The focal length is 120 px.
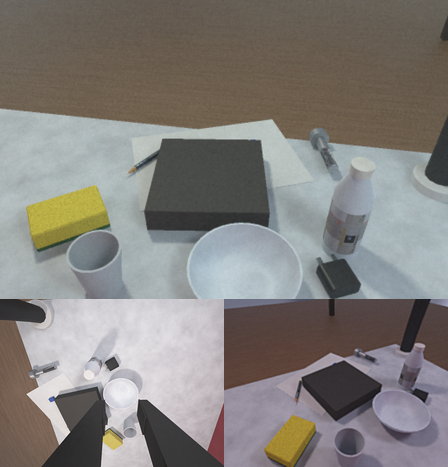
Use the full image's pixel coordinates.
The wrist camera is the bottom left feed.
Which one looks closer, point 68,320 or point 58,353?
point 68,320

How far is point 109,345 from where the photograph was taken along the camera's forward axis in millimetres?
470

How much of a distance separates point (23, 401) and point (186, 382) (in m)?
1.577

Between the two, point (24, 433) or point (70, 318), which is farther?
point (24, 433)

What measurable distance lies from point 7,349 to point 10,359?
0.089 metres

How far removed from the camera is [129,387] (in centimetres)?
53.2

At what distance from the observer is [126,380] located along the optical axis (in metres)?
0.508

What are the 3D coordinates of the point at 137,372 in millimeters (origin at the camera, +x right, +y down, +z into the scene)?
(111, -48, 511)

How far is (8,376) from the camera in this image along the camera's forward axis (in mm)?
1227

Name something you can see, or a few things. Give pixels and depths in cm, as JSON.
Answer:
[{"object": "charger", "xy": [111, 364], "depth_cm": 47.6}, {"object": "cup", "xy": [129, 431], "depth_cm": 59.1}, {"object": "bolt", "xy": [36, 373], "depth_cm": 49.1}, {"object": "box", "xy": [77, 405], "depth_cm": 53.1}, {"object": "bottle", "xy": [92, 367], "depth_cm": 36.9}, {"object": "sponge", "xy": [112, 439], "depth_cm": 62.0}]

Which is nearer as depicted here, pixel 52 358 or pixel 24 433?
pixel 52 358

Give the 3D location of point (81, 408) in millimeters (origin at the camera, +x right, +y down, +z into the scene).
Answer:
(-135, 113, 537)

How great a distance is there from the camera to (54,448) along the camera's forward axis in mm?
1636

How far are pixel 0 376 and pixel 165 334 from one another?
1560 mm

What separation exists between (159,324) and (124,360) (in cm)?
18.3

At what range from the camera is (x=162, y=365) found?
1.631ft

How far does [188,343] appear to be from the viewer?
1.511 feet

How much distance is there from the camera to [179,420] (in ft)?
1.999
